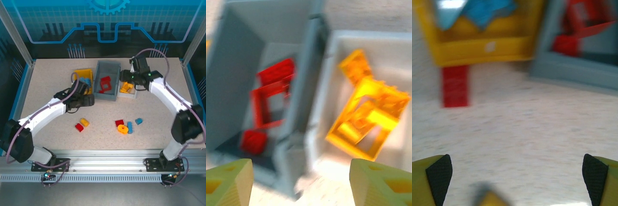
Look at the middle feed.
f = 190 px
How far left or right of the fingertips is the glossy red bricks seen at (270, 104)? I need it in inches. Left by 2.0 inches.
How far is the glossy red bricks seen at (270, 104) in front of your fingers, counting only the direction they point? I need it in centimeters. 22.2 centimeters.
